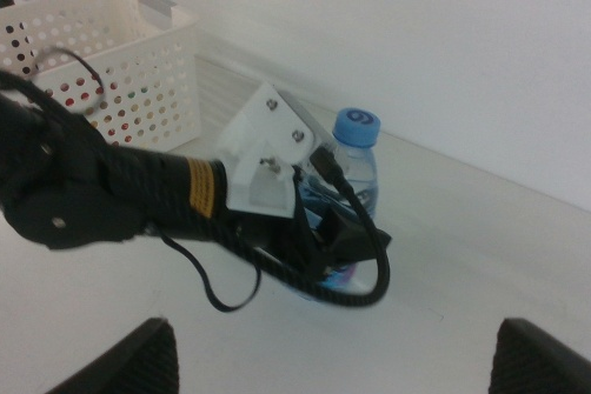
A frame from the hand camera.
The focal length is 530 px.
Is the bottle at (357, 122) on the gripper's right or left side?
right
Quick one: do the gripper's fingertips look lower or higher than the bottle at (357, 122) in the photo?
lower
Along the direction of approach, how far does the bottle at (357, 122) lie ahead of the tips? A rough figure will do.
0.24 meters
